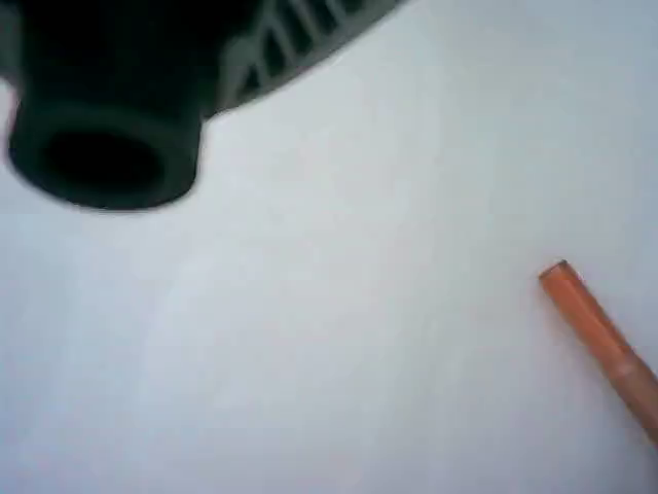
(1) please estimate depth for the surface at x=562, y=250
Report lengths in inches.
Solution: 9.9 inches.
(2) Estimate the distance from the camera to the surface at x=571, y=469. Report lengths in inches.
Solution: 10.7 inches.
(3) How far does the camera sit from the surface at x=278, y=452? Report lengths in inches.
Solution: 10.7 inches.
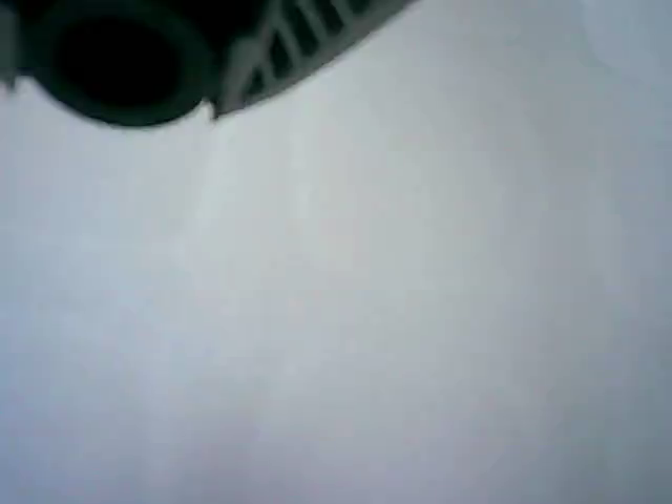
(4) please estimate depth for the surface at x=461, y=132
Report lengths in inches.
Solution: 7.6 inches.
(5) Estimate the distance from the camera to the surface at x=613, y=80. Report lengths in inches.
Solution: 7.2 inches.
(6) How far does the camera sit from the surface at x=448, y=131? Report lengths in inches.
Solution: 7.7 inches.
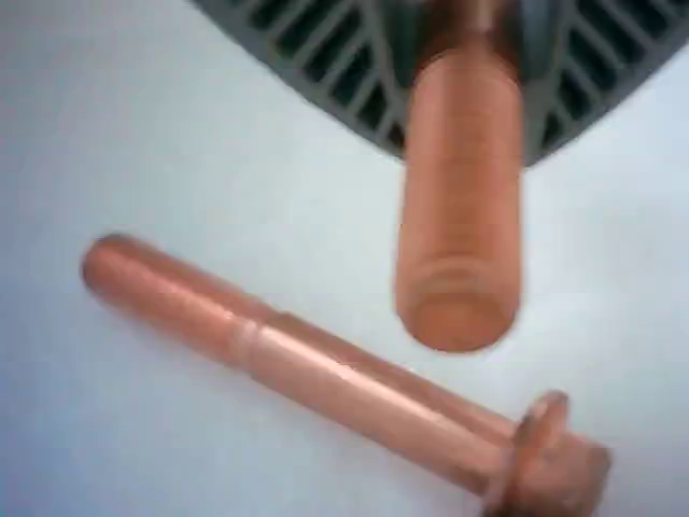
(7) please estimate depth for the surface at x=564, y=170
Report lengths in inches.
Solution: 5.6 inches.
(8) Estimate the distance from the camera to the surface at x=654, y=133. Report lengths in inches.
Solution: 5.3 inches.
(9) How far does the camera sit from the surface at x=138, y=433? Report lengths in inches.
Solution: 9.5 inches.
